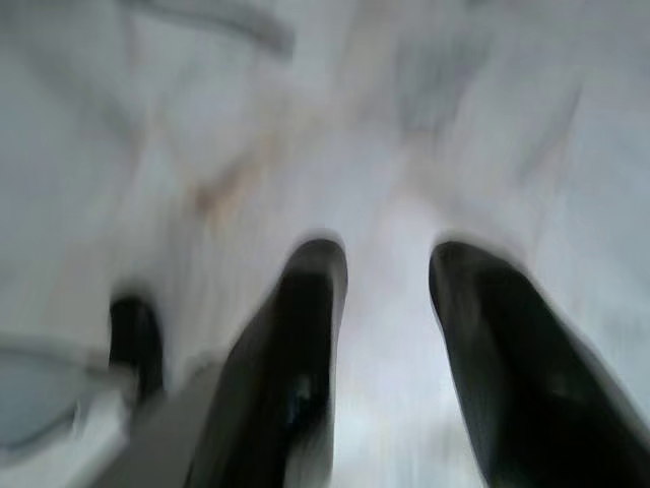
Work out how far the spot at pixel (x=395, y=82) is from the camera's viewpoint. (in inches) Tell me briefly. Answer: From the lens, the spot at pixel (x=395, y=82) is about 27.2 inches away.
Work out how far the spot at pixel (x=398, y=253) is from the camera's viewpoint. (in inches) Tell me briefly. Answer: From the lens, the spot at pixel (x=398, y=253) is about 25.6 inches away.
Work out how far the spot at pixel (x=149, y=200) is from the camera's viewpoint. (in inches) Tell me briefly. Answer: From the lens, the spot at pixel (x=149, y=200) is about 25.6 inches away.
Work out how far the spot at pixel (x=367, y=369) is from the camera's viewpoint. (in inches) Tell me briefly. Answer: From the lens, the spot at pixel (x=367, y=369) is about 24.5 inches away.
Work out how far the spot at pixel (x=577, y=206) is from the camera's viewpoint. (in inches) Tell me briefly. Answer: From the lens, the spot at pixel (x=577, y=206) is about 26.3 inches away.
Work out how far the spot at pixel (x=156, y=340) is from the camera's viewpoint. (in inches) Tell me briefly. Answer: From the lens, the spot at pixel (x=156, y=340) is about 24.2 inches away.
